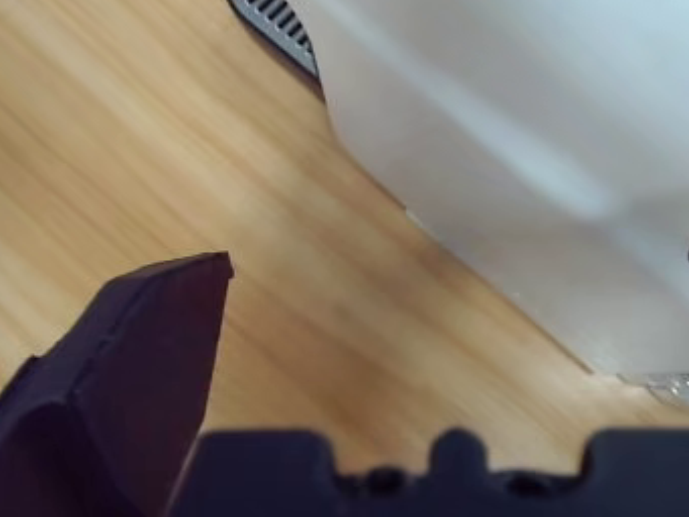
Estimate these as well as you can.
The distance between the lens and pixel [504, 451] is 0.269 metres.
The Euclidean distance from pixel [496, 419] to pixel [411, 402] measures 0.041 metres.
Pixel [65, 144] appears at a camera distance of 0.315 metres.
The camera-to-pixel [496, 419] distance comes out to 0.273 metres.
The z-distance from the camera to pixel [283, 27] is 0.295 metres.
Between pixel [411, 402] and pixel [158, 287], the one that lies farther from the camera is pixel [411, 402].
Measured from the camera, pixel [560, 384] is 0.274 metres away.
